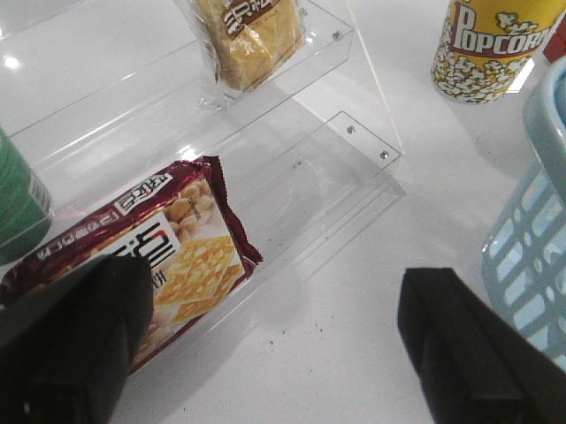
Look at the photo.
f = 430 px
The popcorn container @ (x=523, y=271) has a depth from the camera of 12 inches.
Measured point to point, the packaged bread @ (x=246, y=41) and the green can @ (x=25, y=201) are 7 inches apart.
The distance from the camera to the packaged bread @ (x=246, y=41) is 12 inches.
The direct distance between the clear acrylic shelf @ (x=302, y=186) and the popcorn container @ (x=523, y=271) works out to 8 inches.
